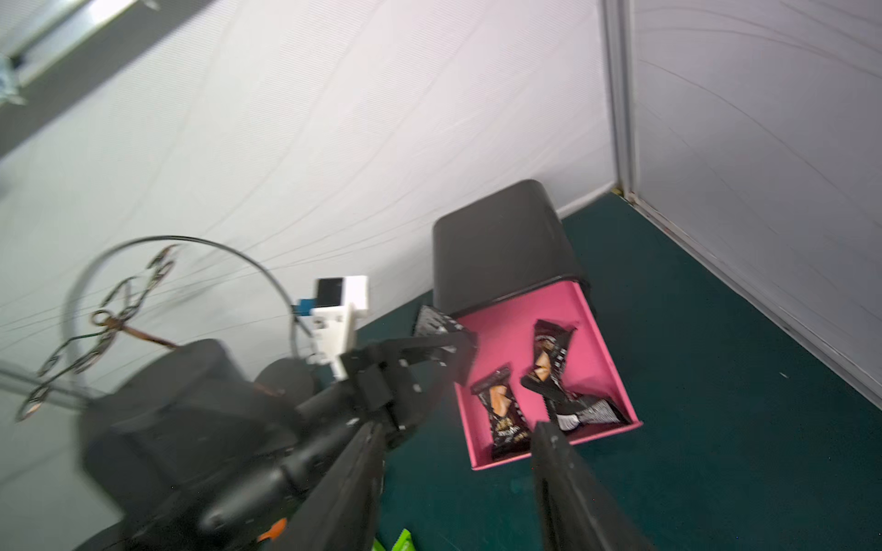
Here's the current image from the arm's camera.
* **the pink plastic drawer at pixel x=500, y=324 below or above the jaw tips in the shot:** above
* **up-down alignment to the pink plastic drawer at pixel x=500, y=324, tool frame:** down 6.1 in
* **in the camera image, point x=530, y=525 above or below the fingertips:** below
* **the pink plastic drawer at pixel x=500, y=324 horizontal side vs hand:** right
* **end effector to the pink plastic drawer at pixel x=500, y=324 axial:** 10.8 in
